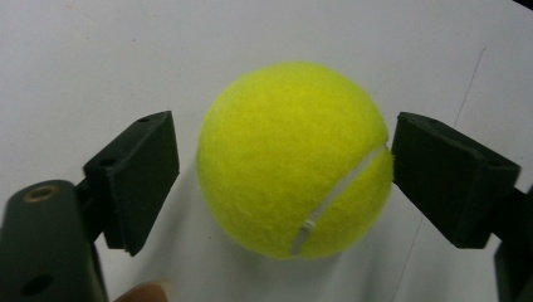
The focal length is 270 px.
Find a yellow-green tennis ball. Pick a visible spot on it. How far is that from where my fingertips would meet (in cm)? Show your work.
Where the fingertips would meet: pixel (278, 139), depth ≈ 10.8 cm
Yellow-green tennis ball: pixel (294, 157), depth ≈ 6.6 cm
Ahead = object depth - fingertip depth = 6.6 - 10.8 = -4.2 cm
Right of the fingertips ≈ 0.2 cm
Down from the fingertips ≈ 0.6 cm
Straight-line distance = sqrt(ahead^2 + right^2 + down^2) = sqrt((-4.2)^2 + 0.2^2 + 0.6^2) = 4.2 cm
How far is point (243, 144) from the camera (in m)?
0.070
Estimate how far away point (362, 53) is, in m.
0.165
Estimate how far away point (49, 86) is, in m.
0.127
